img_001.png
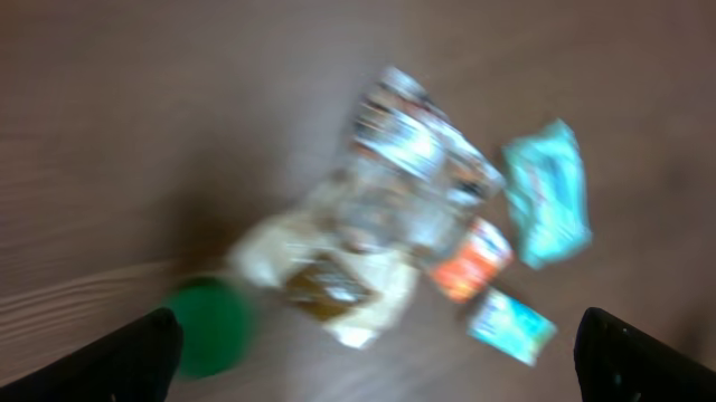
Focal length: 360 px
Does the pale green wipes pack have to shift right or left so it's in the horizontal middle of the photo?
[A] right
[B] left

B

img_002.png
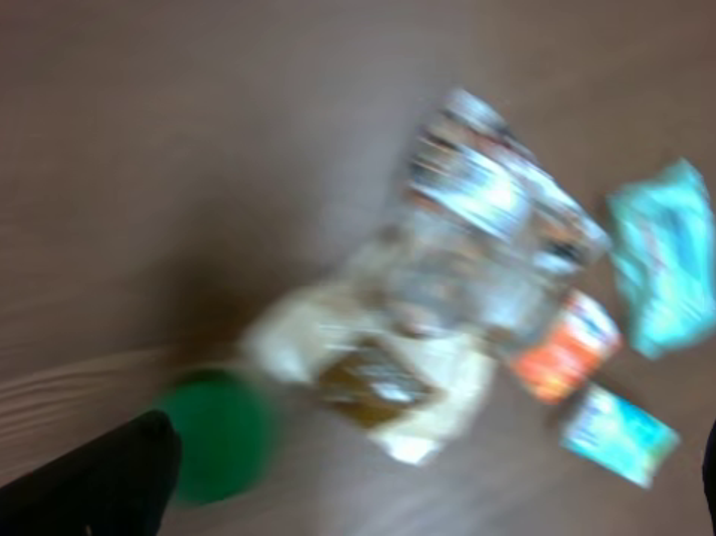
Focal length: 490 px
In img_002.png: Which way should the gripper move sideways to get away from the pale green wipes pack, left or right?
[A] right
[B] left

B

